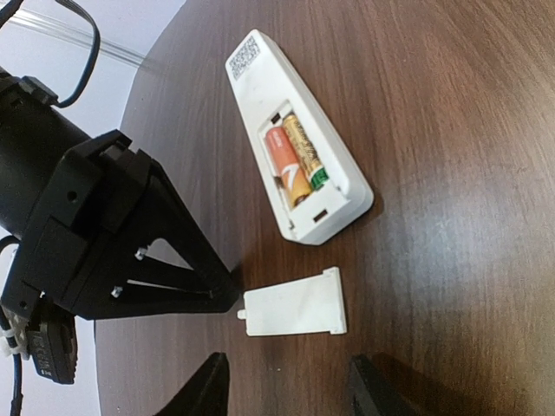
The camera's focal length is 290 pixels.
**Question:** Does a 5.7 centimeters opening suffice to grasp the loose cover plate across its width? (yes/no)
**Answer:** Yes.

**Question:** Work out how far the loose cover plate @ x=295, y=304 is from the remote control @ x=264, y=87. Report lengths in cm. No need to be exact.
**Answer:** 11 centimeters.

